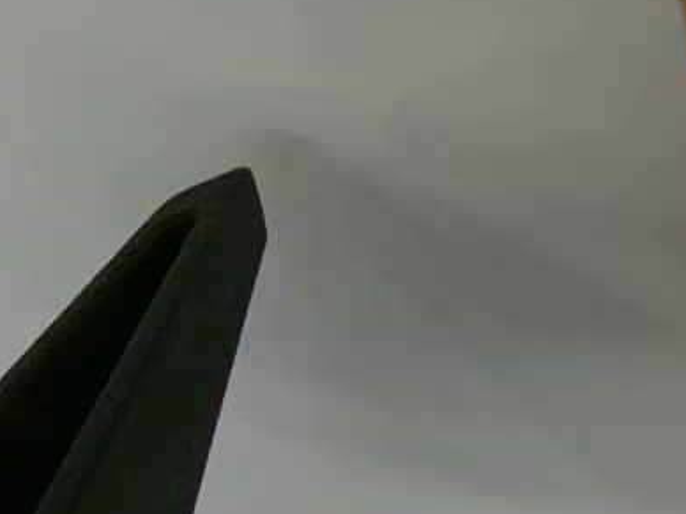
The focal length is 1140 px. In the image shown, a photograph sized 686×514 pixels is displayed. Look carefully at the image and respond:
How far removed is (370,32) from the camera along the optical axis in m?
0.143

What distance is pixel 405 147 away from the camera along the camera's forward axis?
15.2 cm

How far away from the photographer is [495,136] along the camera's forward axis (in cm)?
14.9

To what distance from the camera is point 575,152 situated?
0.149m

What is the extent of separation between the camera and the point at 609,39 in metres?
0.138

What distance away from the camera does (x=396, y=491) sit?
19.2 centimetres

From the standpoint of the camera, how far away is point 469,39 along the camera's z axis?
14.1 cm

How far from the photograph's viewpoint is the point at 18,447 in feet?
0.321

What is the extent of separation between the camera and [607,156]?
148 millimetres
